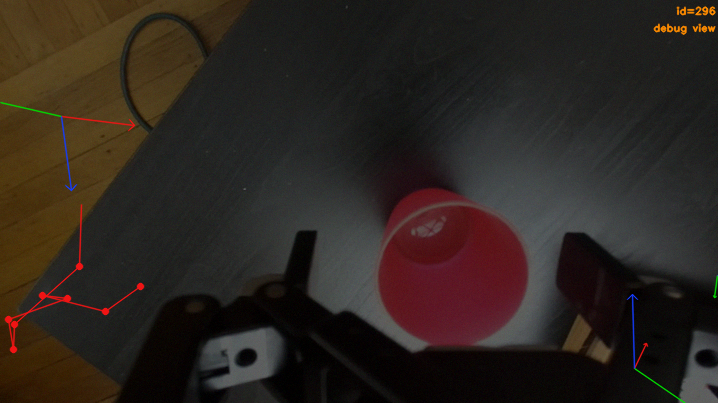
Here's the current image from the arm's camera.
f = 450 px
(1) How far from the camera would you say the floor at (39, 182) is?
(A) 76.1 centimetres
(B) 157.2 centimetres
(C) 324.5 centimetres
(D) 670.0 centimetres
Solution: (A)
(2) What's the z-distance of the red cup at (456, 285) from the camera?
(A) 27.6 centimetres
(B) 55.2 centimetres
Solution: (A)
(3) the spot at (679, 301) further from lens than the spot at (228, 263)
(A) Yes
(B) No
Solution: (B)
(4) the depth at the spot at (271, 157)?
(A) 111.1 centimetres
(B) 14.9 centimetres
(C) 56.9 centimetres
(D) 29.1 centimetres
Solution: (D)
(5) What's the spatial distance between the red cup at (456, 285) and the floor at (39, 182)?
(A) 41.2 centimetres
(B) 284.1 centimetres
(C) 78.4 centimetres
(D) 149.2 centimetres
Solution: (C)
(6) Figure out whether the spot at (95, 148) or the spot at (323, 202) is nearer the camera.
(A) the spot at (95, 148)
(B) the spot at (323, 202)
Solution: (B)
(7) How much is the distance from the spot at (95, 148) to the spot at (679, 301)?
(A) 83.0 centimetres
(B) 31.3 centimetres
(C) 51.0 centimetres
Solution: (A)
